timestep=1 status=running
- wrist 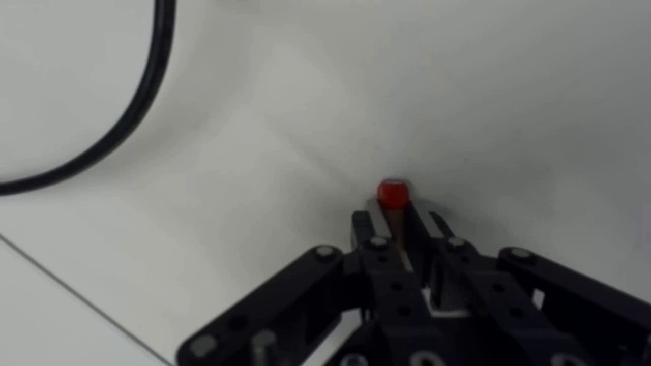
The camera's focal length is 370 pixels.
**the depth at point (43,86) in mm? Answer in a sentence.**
The distance between the lens and point (43,86) is 179 mm.

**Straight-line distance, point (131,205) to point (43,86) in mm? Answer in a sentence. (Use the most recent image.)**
In the real scene, point (131,205) and point (43,86) are separated by 69 mm, point to point.

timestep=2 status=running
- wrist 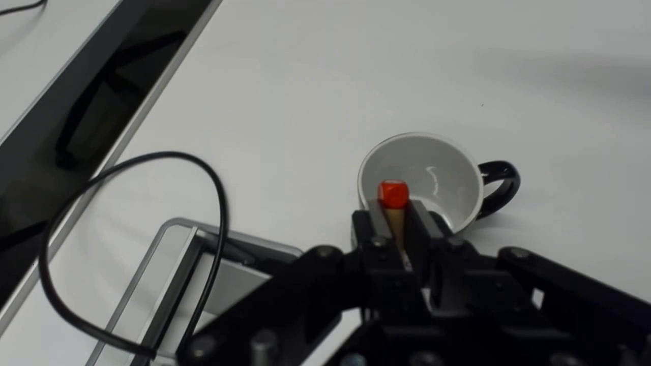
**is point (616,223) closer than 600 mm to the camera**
yes

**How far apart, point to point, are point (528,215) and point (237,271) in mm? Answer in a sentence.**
The real-world distance between point (528,215) and point (237,271) is approximately 273 mm.

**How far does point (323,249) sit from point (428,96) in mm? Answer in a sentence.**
From point (428,96) to point (323,249) it is 345 mm.

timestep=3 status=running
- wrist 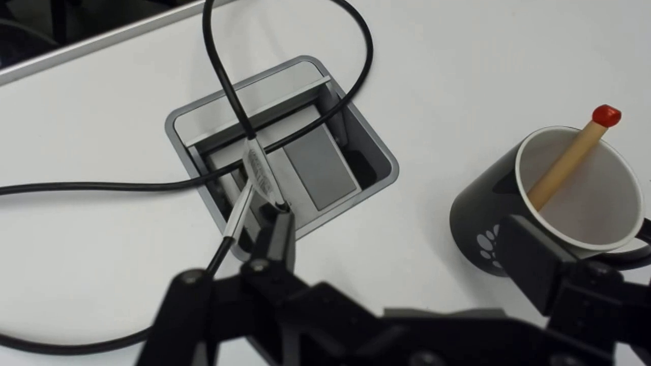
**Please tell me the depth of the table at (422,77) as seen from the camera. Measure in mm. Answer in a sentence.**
From the lens, the table at (422,77) is about 392 mm away.

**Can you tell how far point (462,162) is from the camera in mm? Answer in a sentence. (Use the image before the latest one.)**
Seen from the camera, point (462,162) lies at a depth of 252 mm.

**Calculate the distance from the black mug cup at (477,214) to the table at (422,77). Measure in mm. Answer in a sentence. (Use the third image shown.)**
The actual distance between the black mug cup at (477,214) and the table at (422,77) is close to 175 mm.

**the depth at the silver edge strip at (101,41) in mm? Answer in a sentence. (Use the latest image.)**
The camera is separated from the silver edge strip at (101,41) by 367 mm.

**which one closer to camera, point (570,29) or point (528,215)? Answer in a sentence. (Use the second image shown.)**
In the depth comparison of point (570,29) and point (528,215), the closer one is point (528,215).

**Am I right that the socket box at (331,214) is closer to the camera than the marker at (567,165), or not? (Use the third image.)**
no

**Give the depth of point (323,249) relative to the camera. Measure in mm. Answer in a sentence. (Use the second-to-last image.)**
The distance from the camera to point (323,249) is 123 mm.

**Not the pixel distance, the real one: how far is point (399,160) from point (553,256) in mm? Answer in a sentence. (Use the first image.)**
The straight-line distance between point (399,160) and point (553,256) is 87 mm.

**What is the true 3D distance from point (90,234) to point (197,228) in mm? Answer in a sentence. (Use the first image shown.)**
The real-world distance between point (90,234) and point (197,228) is approximately 57 mm.

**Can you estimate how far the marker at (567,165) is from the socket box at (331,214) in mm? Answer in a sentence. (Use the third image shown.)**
The distance separating the socket box at (331,214) and the marker at (567,165) is roughly 175 mm.

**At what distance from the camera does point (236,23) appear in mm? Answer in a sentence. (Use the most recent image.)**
Point (236,23) is at a depth of 398 mm.

